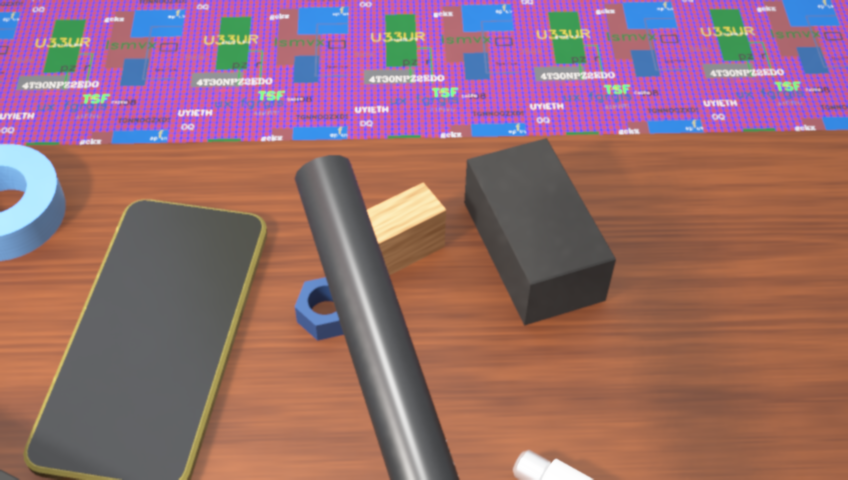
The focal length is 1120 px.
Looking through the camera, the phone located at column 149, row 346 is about 0.519 m away.
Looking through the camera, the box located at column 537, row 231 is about 0.526 m away.
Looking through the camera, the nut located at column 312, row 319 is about 0.522 m away.
